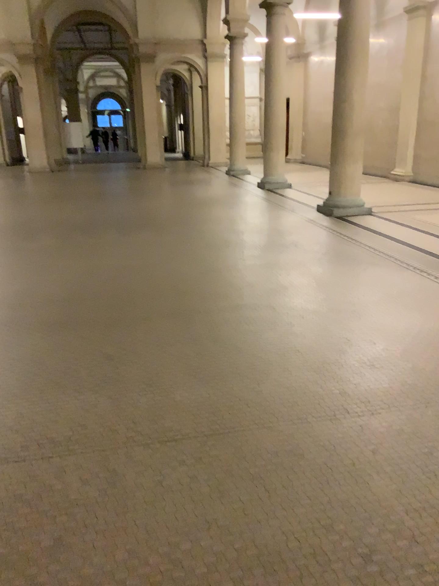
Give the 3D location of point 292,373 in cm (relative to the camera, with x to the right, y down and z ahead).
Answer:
(46, 54, 303)

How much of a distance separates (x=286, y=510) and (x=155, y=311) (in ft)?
7.88

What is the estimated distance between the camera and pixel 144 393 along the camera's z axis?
9.30 ft

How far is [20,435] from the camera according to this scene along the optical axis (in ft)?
8.08

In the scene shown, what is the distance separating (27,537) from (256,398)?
1350 millimetres

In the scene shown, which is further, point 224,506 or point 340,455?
point 340,455

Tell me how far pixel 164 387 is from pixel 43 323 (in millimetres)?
1518

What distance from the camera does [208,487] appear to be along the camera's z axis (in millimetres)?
2084

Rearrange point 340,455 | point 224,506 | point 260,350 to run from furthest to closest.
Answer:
point 260,350 → point 340,455 → point 224,506

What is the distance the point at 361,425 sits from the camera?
248 cm

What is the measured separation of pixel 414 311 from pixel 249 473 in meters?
2.44

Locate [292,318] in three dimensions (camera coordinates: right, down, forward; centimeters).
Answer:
(59, 25, 389)

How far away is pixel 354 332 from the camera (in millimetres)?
3619

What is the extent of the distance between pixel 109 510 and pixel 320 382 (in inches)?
57.3

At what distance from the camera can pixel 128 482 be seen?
2.11 metres

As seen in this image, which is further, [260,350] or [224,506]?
[260,350]

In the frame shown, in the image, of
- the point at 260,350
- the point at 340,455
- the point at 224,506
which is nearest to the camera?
the point at 224,506

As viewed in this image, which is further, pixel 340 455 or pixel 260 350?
pixel 260 350

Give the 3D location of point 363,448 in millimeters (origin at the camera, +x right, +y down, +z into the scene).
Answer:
(690, 770, 2309)

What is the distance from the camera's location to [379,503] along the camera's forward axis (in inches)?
77.6

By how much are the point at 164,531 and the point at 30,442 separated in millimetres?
926

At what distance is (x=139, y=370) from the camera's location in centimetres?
311

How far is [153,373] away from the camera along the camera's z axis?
10.1 ft
